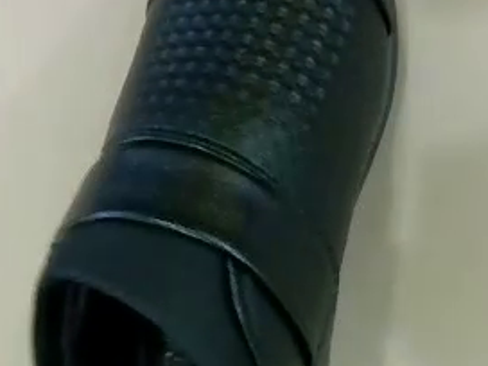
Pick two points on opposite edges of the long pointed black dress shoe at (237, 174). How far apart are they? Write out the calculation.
True size ≈ 6.7 cm
Edges: (106, 143), (354, 202)
Size in the image = √((354 - 106)² + (202 - 143)²) = 255 px
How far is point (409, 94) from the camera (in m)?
0.222
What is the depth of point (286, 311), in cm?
14.2
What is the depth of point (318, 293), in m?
0.157
